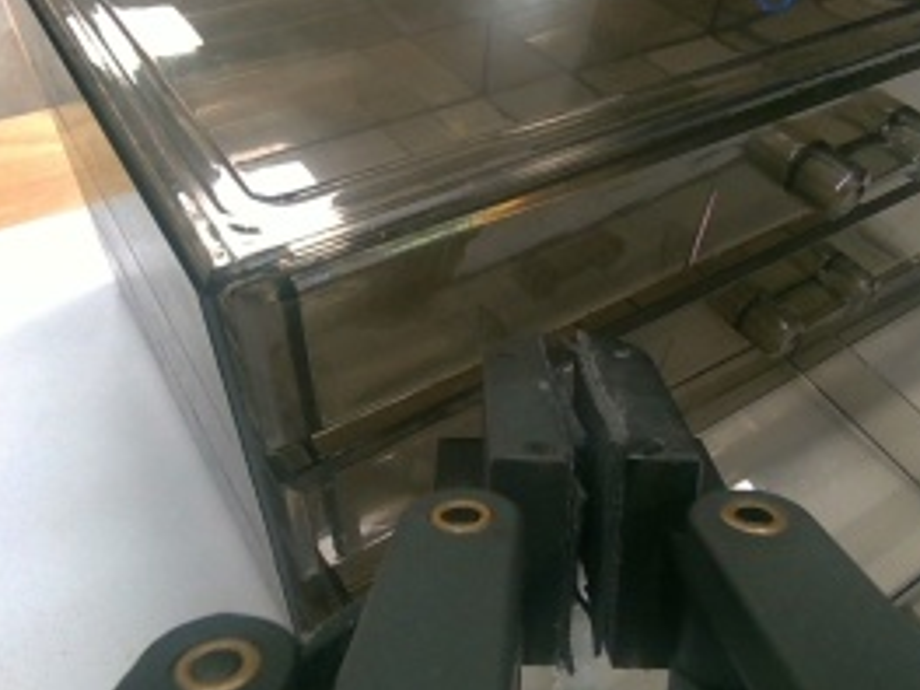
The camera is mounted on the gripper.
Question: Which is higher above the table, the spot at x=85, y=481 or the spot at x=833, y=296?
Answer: The spot at x=833, y=296.

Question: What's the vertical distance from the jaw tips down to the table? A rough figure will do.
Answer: About 7 cm.

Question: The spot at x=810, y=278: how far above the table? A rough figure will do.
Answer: About 5 cm.

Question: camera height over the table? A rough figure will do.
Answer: About 16 cm.

